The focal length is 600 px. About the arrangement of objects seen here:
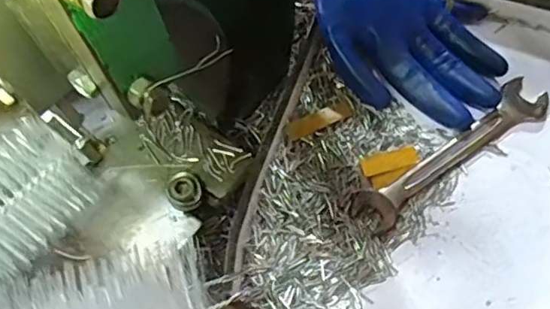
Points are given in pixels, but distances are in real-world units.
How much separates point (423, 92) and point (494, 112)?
5.7 centimetres

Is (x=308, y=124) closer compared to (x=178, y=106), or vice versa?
(x=178, y=106)

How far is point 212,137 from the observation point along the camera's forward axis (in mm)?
395

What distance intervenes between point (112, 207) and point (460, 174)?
0.815 feet

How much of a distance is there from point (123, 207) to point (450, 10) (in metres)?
0.289

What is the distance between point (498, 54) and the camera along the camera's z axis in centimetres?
45.0

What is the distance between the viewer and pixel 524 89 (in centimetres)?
45.9

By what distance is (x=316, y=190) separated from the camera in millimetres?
429

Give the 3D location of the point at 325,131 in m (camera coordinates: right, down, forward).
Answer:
(0.038, -0.017, 0.449)

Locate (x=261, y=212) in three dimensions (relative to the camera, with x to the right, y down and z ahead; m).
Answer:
(-0.009, 0.041, 0.425)

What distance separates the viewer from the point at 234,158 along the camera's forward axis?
1.265 ft

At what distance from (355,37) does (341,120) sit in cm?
6.6

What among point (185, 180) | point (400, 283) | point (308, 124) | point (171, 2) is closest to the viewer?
point (171, 2)

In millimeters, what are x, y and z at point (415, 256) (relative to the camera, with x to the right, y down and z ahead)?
(98, 72, 416)

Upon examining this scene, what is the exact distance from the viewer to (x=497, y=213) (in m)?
0.427

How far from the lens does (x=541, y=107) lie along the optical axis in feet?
1.476

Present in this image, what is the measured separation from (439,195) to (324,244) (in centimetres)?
9.3

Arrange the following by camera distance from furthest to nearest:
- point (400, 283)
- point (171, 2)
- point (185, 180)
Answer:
point (400, 283)
point (185, 180)
point (171, 2)

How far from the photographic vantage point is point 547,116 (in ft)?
1.489

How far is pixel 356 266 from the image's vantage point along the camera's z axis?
0.415 m

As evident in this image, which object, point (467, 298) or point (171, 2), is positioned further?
point (467, 298)

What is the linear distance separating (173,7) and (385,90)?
0.627 ft

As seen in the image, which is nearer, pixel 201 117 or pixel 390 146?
pixel 201 117
